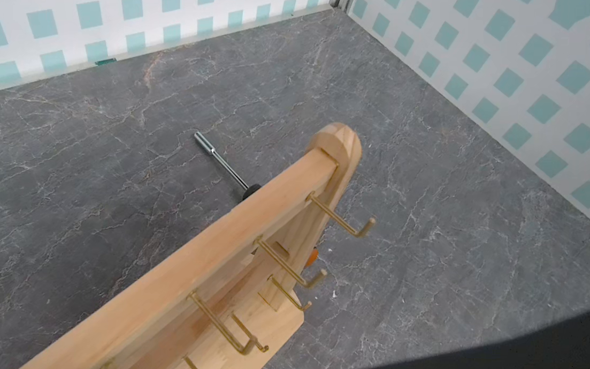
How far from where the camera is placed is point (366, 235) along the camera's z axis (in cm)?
41.6

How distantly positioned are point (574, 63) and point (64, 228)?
2.171 feet

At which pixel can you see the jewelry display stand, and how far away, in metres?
(157, 272), 0.134 metres

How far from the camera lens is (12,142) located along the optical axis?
0.351 m

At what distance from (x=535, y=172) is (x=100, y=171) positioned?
0.635 metres

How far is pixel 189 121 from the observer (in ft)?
1.468

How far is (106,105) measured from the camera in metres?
0.424

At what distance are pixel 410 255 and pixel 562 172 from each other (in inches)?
13.28

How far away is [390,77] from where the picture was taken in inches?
24.91

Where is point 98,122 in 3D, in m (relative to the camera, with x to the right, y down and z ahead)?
(-0.235, -0.070, 0.403)

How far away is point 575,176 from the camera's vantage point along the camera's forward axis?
60.2 cm

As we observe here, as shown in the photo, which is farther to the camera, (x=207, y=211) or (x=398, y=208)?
(x=398, y=208)

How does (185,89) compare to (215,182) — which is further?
(185,89)

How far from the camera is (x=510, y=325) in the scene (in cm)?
39.9

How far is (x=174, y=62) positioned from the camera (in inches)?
20.05

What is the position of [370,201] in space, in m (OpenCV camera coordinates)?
(0.086, 0.021, 0.451)

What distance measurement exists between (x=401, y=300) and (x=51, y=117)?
17.01 inches

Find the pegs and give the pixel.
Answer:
(215, 321)
